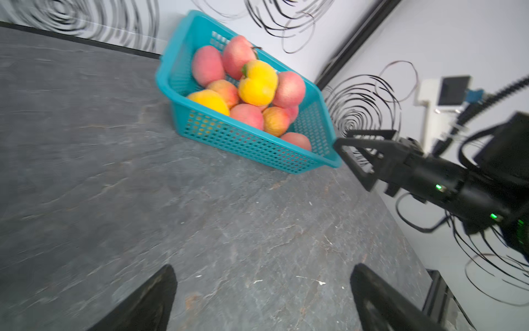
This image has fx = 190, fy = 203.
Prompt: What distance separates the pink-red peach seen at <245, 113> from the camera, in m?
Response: About 0.352 metres

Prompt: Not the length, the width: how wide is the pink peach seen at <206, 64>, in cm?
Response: About 6.3 centimetres

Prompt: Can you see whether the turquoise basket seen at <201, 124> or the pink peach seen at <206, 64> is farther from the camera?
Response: The pink peach

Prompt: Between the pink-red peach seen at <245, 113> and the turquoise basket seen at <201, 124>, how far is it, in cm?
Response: About 9.2 centimetres

